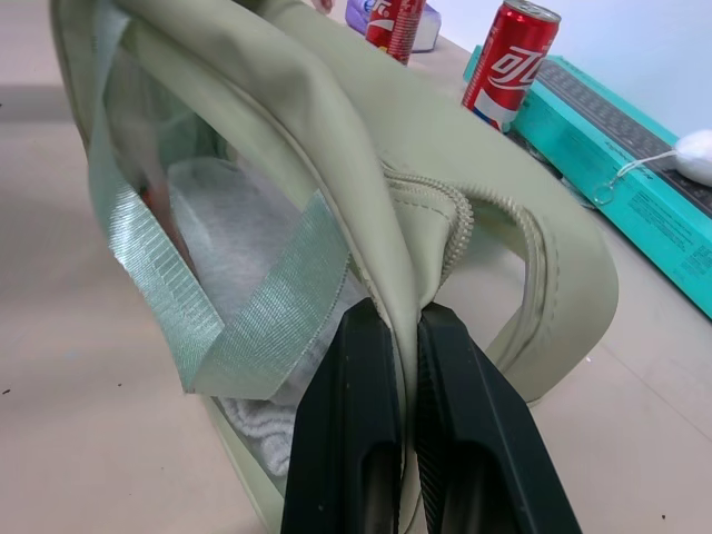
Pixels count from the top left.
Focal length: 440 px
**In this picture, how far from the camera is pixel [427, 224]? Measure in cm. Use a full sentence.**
The distance from the camera to pixel [427, 224] is 9.8 cm.

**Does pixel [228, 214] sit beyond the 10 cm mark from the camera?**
yes

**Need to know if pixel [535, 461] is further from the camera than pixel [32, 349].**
no

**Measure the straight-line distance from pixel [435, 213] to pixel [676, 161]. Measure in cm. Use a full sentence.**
The Euclidean distance from pixel [435, 213] to pixel [676, 161] measures 41.2 cm.

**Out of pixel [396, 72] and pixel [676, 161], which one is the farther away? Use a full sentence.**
In terms of distance to the camera, between pixel [396, 72] and pixel [676, 161] the larger belongs to pixel [676, 161].

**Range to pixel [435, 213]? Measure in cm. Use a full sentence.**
The camera depth at pixel [435, 213] is 9.9 cm.

